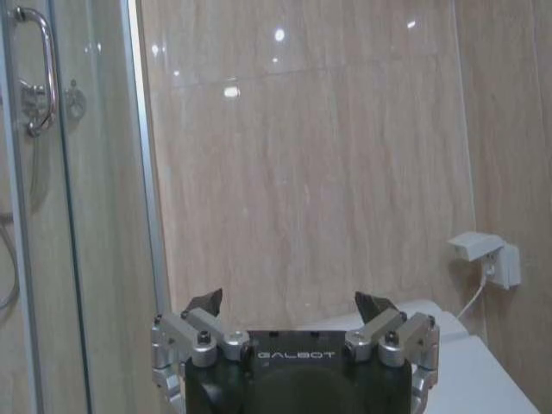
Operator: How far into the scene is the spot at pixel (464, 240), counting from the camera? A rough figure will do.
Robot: 882 millimetres
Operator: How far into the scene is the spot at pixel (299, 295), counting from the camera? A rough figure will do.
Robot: 919 millimetres
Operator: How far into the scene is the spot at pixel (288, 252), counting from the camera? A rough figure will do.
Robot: 922 millimetres
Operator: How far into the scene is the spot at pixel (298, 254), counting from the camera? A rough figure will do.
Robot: 925 millimetres
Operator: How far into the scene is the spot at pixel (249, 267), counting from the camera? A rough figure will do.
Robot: 909 millimetres
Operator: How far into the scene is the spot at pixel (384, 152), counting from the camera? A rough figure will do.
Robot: 959 millimetres
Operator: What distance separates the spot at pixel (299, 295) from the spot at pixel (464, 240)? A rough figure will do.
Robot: 544 millimetres
